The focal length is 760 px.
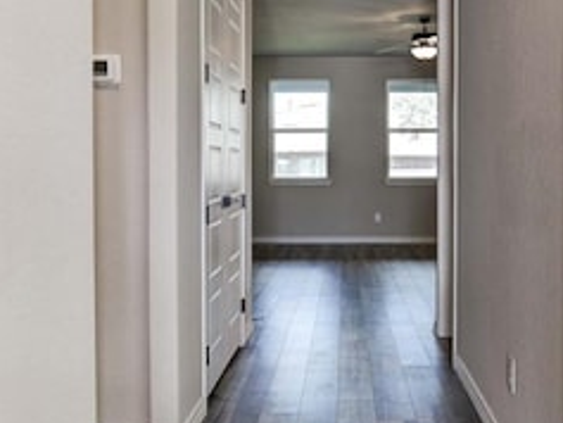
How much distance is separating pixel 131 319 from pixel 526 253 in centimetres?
149

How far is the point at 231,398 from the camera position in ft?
12.0

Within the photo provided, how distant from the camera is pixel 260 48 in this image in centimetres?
957

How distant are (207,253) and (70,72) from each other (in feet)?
5.80

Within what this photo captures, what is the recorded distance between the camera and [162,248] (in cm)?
288

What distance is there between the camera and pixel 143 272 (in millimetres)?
2947

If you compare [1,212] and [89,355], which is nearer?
[1,212]

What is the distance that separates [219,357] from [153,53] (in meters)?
1.67

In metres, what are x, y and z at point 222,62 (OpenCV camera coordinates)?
(-0.29, -0.75, 3.79)

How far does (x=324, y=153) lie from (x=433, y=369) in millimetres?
6293

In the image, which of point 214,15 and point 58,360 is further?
point 214,15

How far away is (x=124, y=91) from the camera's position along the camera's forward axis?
2917 millimetres

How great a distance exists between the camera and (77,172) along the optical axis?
185 cm

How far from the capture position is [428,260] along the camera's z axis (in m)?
8.87

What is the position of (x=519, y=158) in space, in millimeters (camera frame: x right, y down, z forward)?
(822, -186, 2552)

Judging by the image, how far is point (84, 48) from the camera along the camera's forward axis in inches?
74.0

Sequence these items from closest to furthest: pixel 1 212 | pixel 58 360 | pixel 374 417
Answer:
pixel 1 212 → pixel 58 360 → pixel 374 417

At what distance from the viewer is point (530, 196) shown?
2.37m

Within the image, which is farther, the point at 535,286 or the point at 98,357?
the point at 98,357

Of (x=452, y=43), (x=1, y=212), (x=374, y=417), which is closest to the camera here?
(x=1, y=212)

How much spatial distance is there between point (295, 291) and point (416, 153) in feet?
13.3

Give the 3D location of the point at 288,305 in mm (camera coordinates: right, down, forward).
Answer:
(69, 729, 6029)

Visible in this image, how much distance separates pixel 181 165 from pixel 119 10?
25.1 inches
